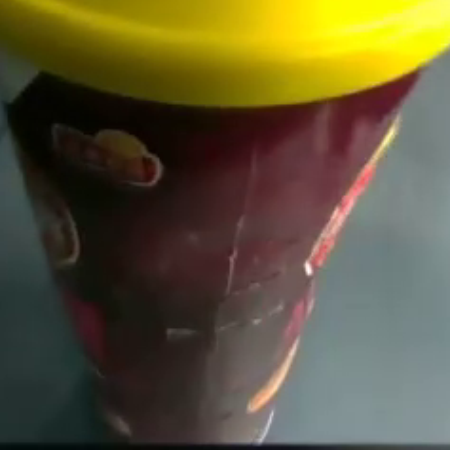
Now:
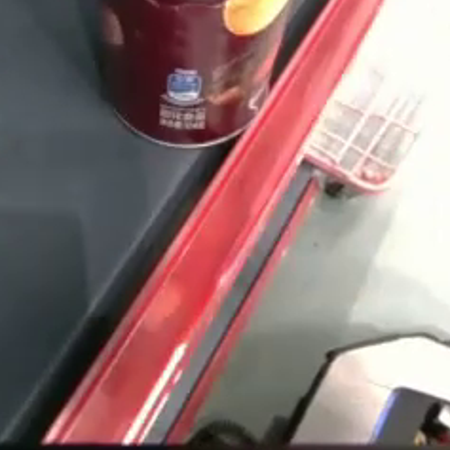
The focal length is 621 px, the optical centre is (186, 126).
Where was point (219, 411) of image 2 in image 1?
out of view
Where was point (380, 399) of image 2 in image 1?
out of view
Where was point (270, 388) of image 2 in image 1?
out of view
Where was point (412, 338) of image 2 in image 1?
out of view
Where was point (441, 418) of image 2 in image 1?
out of view
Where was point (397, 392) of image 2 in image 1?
out of view
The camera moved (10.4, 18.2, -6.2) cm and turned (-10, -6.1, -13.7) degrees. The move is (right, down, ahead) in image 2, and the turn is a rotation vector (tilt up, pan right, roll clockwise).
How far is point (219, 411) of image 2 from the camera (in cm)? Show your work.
Match in image 1: out of view, so can't triangulate
Depth by eye ≈ 103.9 cm
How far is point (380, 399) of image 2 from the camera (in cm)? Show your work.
Match in image 1: out of view, so can't triangulate
Depth by eye ≈ 87.1 cm
